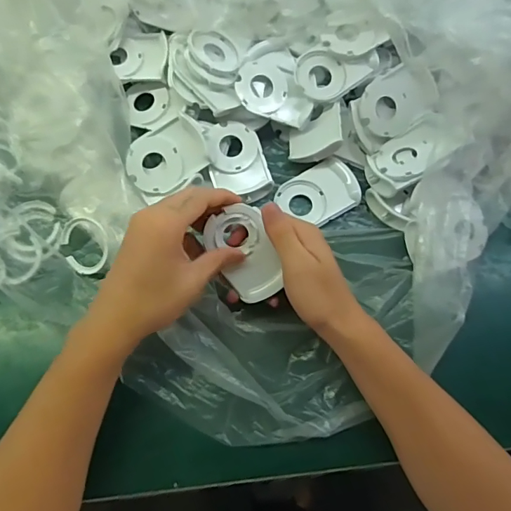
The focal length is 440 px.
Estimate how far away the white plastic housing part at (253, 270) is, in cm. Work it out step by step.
Edges: (224, 207), (262, 301)
Real size ≈ 8.5 cm
Size in pixels = √((262 − 224)² + (301 − 207)²) = 101 px
Depth = focal length × real size ÷ size in pixels = 440 × 8.5 ÷ 101 = 37.0 cm
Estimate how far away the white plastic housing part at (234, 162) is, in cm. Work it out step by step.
Edges: (221, 124), (248, 203)
Real size ≈ 8.3 cm
Size in pixels = √((248 − 221)² + (203 − 124)²) = 83 px
Depth = focal length × real size ÷ size in pixels = 440 × 8.3 ÷ 83 = 44.0 cm
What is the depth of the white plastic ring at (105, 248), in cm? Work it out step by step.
Edges: (84, 216), (84, 275)
Real size ≈ 5.3 cm
Size in pixels = 275 − 216 = 59 px
Depth = focal length × real size ÷ size in pixels = 440 × 5.3 ÷ 59 = 39.5 cm
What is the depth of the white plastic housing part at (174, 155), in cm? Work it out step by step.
Edges: (128, 176), (202, 135)
Real size ≈ 8.1 cm
Size in pixels = √((202 − 128)² + (176 − 135)²) = 85 px
Depth = focal length × real size ÷ size in pixels = 440 × 8.1 ÷ 85 = 41.9 cm
